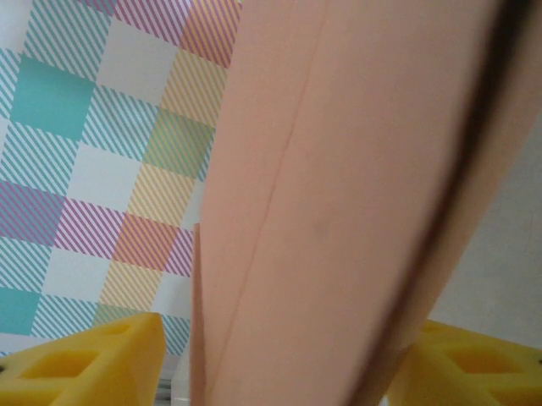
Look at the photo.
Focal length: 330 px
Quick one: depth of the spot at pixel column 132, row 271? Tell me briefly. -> Somewhere near 22.3 inches.
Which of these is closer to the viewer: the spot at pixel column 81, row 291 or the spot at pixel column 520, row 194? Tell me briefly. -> The spot at pixel column 520, row 194 is nearer.
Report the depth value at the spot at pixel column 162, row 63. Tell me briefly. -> Approximately 18.5 inches.
